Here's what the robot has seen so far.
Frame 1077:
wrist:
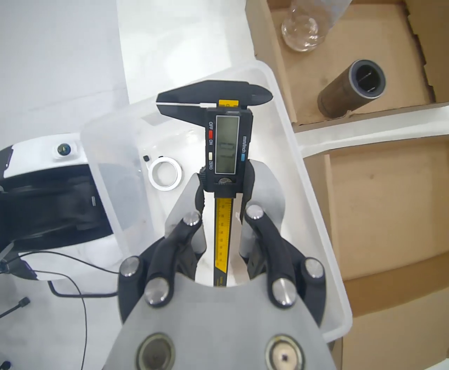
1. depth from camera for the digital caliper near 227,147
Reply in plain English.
108 mm from the camera.
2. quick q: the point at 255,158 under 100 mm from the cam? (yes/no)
No.
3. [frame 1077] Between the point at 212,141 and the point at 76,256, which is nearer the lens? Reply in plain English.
It looks like the point at 212,141 is nearer.
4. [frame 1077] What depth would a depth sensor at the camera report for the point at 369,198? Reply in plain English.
I'd estimate 256 mm.
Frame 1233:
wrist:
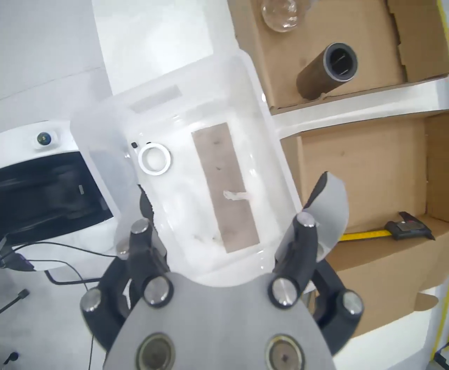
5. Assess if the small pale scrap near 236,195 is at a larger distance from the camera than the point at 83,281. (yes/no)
No.
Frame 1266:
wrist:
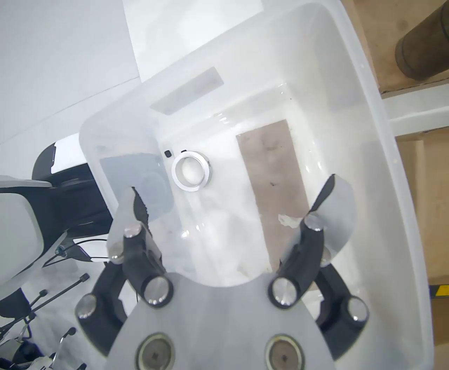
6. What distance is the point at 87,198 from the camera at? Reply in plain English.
It's roughly 689 mm from the lens.
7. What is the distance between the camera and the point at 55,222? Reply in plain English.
553 mm.
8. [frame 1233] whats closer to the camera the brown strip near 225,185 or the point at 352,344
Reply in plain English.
That's the brown strip near 225,185.
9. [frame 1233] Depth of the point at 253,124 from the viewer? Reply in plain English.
Roughly 269 mm.
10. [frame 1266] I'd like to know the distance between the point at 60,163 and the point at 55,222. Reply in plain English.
The distance is about 291 mm.
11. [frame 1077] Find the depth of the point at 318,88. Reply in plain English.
252 mm from the camera.
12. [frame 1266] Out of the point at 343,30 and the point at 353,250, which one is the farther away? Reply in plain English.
That would be the point at 353,250.
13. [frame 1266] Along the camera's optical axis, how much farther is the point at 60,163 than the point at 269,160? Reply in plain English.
The gap is 505 mm.
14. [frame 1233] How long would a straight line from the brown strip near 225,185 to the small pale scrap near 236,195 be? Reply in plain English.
approx 26 mm
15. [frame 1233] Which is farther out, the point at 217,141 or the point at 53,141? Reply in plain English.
Probably the point at 53,141.
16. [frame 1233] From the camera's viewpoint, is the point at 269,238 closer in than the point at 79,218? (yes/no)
Yes.
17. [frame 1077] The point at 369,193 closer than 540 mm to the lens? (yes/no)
Yes.
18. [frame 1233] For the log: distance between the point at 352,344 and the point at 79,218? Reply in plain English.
Best guess: 1020 mm.
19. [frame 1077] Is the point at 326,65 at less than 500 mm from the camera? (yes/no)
Yes.
